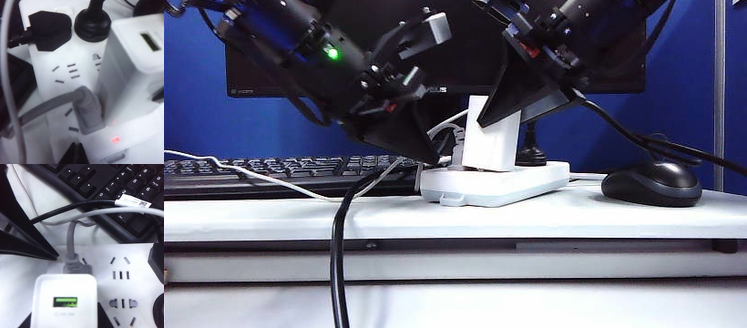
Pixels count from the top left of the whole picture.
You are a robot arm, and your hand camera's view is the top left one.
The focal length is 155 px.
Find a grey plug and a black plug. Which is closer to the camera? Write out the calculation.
Grey plug: pixel (87, 111), depth ≈ 9.4 cm
Black plug: pixel (49, 29), depth ≈ 13.7 cm
Comparison: 9.4 < 13.7
Answer: grey plug
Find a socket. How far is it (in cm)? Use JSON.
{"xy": [73, 71], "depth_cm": 14.0}
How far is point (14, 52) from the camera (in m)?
0.18
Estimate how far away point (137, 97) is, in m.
0.08
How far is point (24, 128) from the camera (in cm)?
14.7
